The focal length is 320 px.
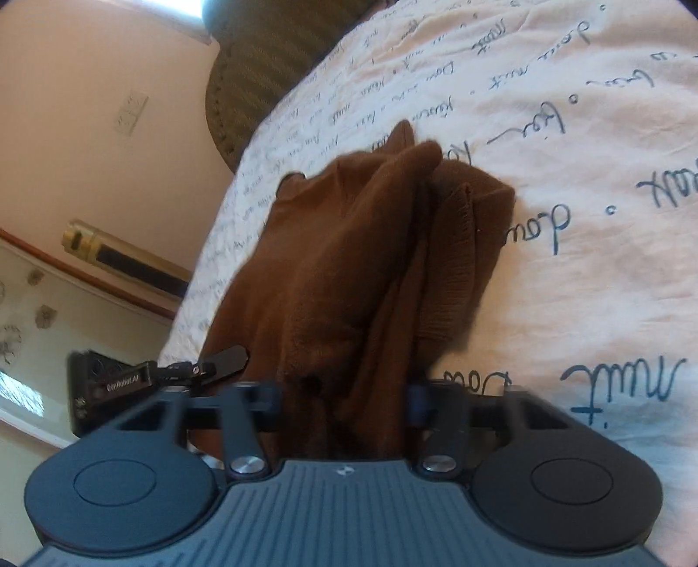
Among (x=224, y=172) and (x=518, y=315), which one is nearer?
(x=518, y=315)

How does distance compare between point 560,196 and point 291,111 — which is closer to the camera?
point 560,196

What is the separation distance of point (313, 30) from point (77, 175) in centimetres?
107.9

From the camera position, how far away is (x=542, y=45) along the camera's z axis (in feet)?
0.45

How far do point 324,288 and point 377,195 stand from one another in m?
0.04

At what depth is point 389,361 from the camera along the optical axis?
120 mm

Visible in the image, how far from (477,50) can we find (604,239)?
211 mm

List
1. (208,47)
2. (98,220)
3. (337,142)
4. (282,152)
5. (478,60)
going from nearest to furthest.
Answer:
(478,60) < (337,142) < (282,152) < (208,47) < (98,220)

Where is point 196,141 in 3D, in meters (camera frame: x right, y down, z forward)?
(-0.546, -0.560, 1.037)

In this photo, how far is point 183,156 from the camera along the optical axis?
3.432 ft

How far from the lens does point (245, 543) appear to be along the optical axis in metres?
0.04

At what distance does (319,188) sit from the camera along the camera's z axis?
0.22 meters

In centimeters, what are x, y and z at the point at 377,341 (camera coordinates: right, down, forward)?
(1.3, 1.9, 12.5)

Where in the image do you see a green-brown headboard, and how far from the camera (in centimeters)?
(271, 57), 91.3 centimeters

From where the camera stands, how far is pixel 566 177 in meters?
0.11

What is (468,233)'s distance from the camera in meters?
0.12

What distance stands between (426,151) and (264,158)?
0.52 m

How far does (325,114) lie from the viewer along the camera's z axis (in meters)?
0.42
